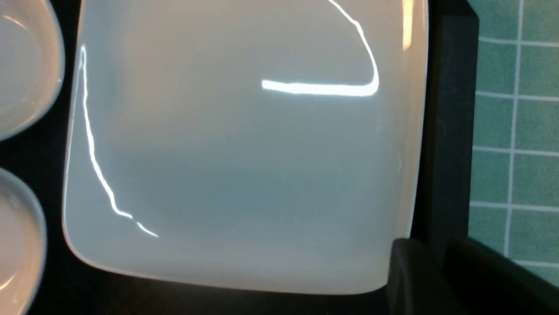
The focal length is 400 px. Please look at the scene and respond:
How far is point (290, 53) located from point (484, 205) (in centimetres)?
17.8

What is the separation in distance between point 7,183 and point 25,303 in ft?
0.265

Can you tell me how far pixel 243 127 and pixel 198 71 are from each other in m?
0.050

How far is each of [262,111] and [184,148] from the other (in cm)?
6.1

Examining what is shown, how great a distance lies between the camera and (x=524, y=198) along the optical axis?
291 millimetres

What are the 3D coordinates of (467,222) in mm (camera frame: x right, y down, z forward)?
(118, 38, 262)

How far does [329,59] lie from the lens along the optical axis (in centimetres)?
28.2

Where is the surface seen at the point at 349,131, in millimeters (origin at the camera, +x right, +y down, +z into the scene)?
(44, -24, 281)

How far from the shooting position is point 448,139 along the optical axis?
263 millimetres

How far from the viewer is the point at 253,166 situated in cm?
28.0

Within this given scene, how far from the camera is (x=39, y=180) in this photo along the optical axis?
275 millimetres

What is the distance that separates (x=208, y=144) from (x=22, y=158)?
127 millimetres

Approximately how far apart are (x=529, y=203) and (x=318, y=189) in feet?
0.510

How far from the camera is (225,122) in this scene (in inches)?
11.02

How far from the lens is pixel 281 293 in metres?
0.277

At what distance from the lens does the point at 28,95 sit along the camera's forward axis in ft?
0.902

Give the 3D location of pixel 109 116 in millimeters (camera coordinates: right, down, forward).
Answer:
(-124, -34, 277)

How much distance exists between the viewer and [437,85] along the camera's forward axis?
265mm
